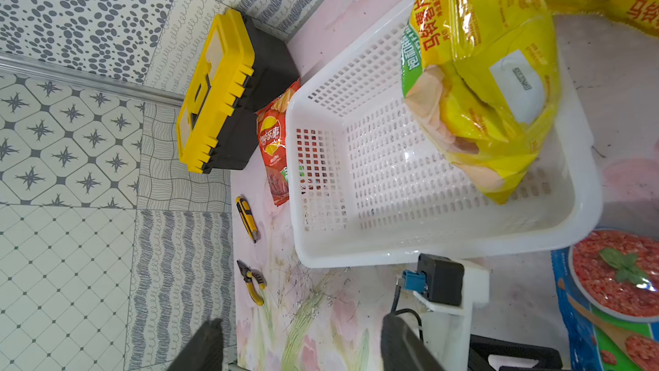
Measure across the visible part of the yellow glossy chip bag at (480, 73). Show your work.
True span ≈ 12.1 cm
Opposite edges: (407, 26), (553, 120)
Span in the image = √((553 − 407)² + (120 − 26)²) = 174 px
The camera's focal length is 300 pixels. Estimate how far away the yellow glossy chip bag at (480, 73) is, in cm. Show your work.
Distance from the camera = focal length × true span ÷ span in the image = 300 × 12.1 ÷ 174 = 20.9 cm
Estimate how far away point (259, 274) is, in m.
0.739
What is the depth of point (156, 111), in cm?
92.4
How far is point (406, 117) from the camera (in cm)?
43.8
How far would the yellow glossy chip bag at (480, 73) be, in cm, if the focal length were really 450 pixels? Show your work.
Distance from the camera = focal length × true span ÷ span in the image = 450 × 12.1 ÷ 174 = 31.3 cm
